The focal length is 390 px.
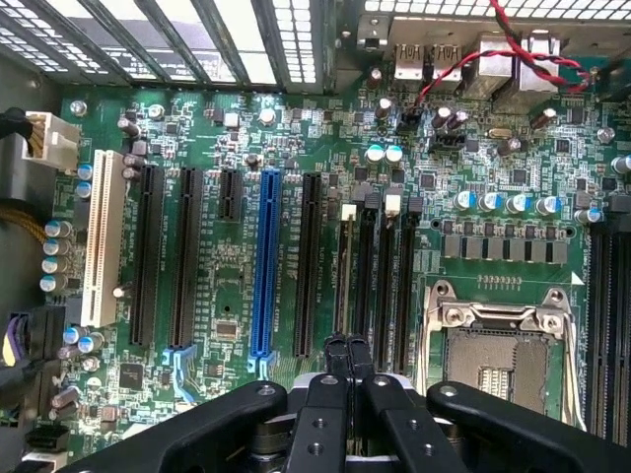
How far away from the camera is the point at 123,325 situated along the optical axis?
19.8cm

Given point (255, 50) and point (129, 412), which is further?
point (129, 412)

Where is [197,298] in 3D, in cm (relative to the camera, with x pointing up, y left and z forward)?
(-2.9, 6.0, 19.7)

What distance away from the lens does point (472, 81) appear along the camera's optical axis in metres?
0.176

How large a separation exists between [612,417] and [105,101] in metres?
0.299

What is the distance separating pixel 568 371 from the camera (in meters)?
0.188

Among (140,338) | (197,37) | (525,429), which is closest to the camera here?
(525,429)

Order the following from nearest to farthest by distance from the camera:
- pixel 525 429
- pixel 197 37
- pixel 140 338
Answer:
1. pixel 525 429
2. pixel 197 37
3. pixel 140 338

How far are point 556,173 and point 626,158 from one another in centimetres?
3.0

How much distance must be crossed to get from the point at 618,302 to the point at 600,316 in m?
0.011

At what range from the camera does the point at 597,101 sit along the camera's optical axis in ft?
0.634

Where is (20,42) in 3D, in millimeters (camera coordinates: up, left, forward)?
(84, 125, 163)

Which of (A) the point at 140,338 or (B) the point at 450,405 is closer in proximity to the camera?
(B) the point at 450,405

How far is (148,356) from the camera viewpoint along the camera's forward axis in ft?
0.647

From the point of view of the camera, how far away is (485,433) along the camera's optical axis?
0.092 metres

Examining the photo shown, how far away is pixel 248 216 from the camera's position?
0.198m

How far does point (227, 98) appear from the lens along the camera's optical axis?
0.200m

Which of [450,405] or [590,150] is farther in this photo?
[590,150]

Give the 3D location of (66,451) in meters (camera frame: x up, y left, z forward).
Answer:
(-0.108, 0.127, 0.196)

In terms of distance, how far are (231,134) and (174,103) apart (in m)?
0.035

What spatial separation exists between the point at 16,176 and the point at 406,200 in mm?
192

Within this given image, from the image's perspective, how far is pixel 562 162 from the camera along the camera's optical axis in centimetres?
19.3

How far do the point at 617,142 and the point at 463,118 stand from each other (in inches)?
3.25
